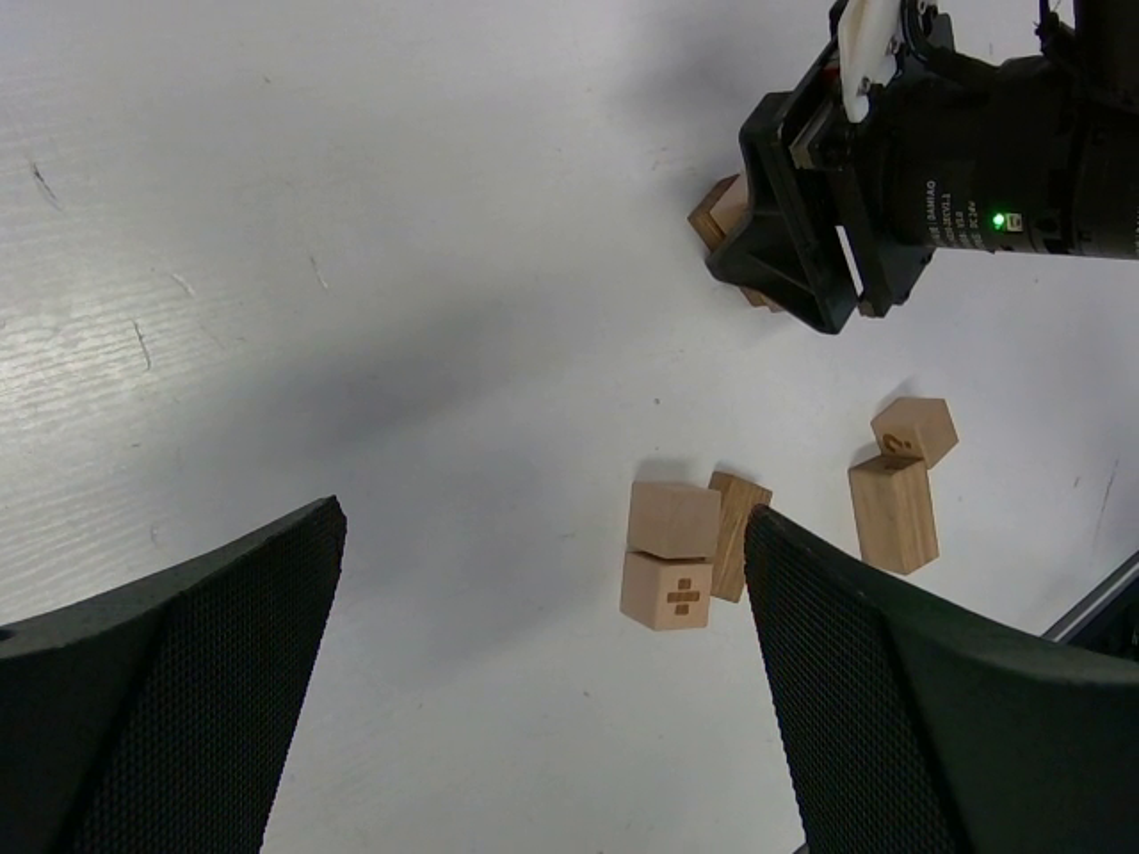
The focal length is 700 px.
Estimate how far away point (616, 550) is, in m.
0.330
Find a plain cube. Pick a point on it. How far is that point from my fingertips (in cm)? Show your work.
Where the fingertips would meet: pixel (539, 514), depth: about 14.9 cm
Plain cube: pixel (915, 427), depth: about 38.2 cm
Ahead = object depth - fingertip depth = 38.2 - 14.9 = 23.3 cm
Right of the fingertips: about 19.8 cm
Down from the fingertips: about -2.0 cm
Distance = sqrt(ahead^2 + right^2 + down^2) = sqrt(23.3^2 + 19.8^2 + (-2.0)^2) = 30.6 cm
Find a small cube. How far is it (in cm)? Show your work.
Location: (666, 595)
Edge pixels: (623, 588), (710, 600)
Apparent span = sqrt((710 - 623)^2 + (600 - 588)^2) = 88 px
True span: about 4.0 cm
Depth = focal length * true span / apparent span = 700 * 4.0 / 88 = 31.8 cm
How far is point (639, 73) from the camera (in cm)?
31.9
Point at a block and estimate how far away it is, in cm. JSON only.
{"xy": [892, 493], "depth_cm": 37.7}
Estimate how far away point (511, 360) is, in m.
0.300
